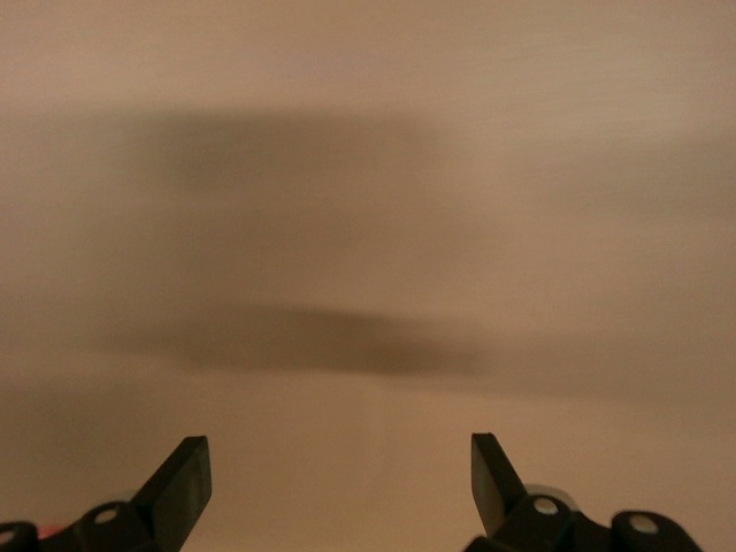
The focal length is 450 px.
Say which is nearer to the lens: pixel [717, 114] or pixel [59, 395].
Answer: pixel [717, 114]
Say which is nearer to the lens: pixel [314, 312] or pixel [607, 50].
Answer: pixel [607, 50]
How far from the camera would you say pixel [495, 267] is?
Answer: 210 mm
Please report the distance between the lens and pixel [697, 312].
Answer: 210 mm
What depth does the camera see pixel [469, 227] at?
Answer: 205 mm
